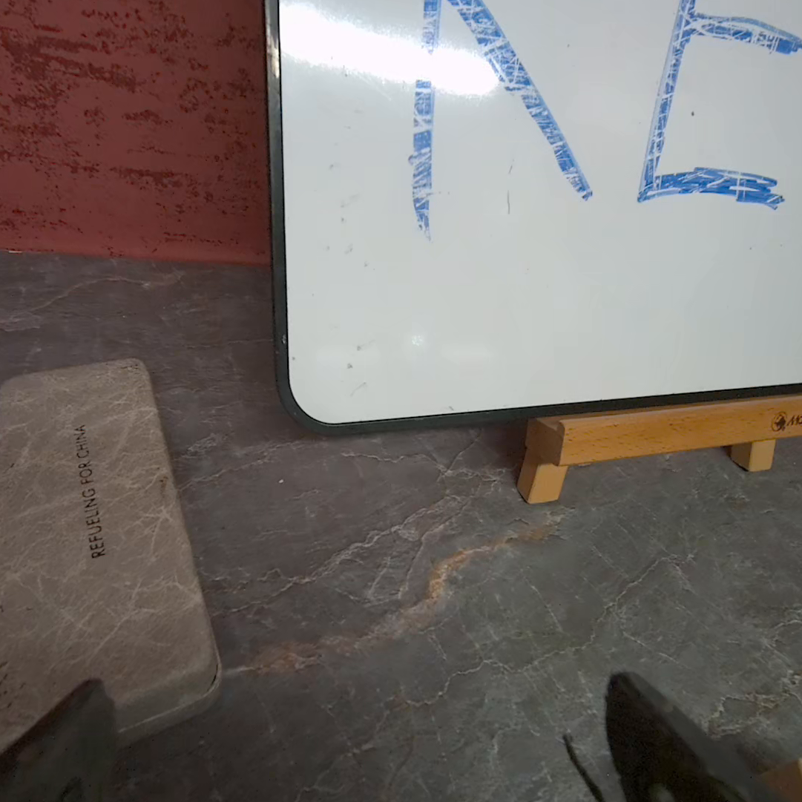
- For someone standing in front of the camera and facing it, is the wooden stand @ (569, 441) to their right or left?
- Left
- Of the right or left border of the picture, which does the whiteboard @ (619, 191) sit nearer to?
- Right
